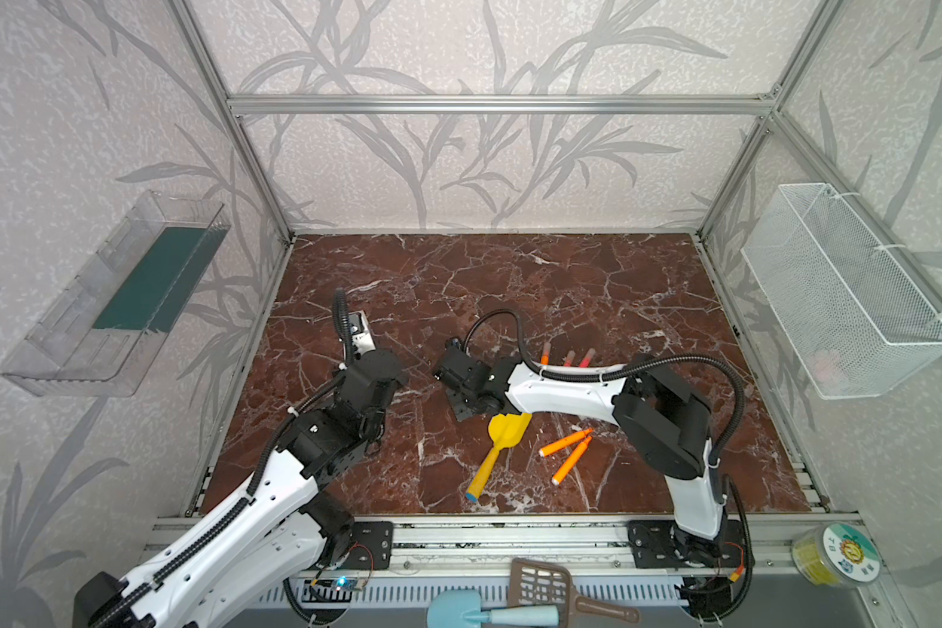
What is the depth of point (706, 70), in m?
0.94
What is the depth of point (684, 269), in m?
1.16
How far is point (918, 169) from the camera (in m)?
0.68
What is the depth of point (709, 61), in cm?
92.7
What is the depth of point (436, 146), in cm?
107.2
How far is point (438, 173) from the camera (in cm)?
114.0
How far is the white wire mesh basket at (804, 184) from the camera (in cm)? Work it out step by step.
Opposite edges: (778, 183), (831, 186)
Physical size ≈ 9.3 cm
Size in the image = sqrt((831 - 778)^2 + (186 - 183)^2) = 53 px
Focal length ≈ 440 px
Depth = focal length * physical size / size in the image = 440 * 9.3 / 53 = 77.2 cm
